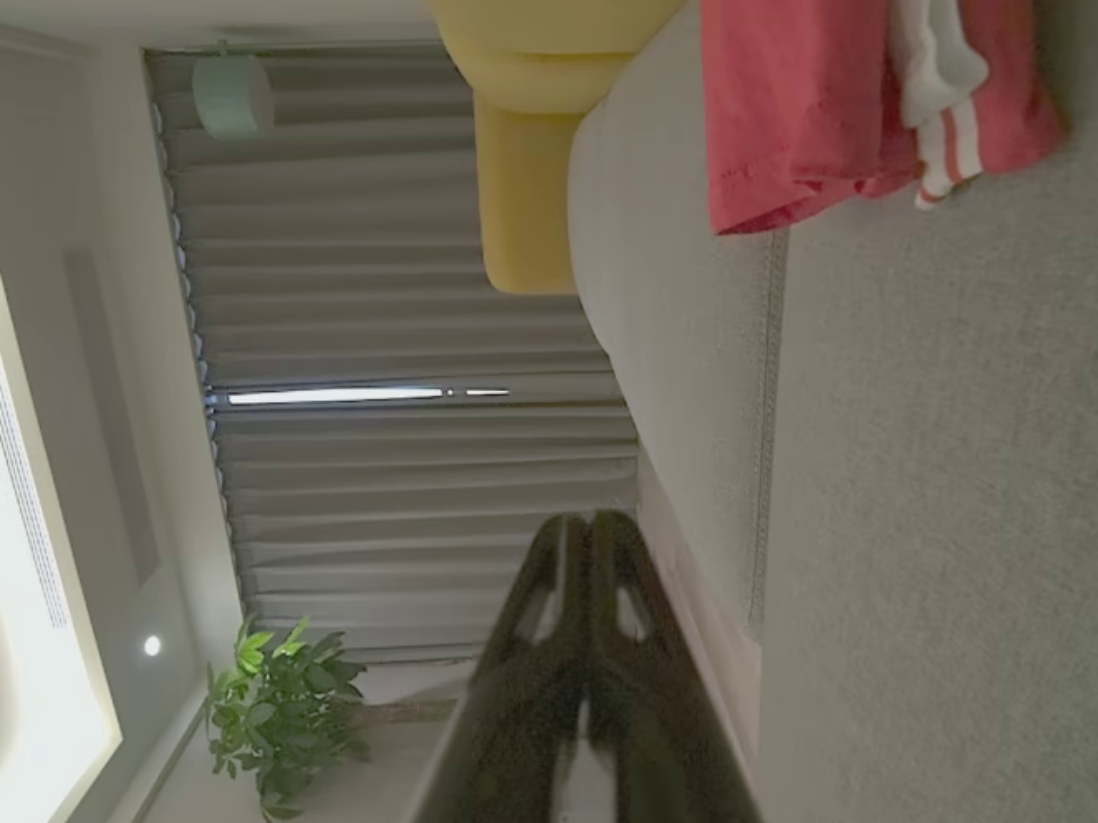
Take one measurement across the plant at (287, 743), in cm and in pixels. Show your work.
True size ≈ 72.4 cm
Edge pixels: (279, 643), (293, 816)
Size in pixels = √((293 − 279)² + (816 − 643)²) = 174 px
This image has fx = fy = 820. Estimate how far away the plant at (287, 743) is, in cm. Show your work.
Distance = focal length × true size / size in pixels = 820 × 72.4 / 174 = 341.2 cm
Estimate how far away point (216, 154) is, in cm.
343.6
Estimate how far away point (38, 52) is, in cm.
288.5
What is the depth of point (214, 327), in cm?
368.6
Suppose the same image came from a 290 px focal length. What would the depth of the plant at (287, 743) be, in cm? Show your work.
Distance = focal length × true size / size in pixels = 290 × 72.4 / 174 = 120.7 cm
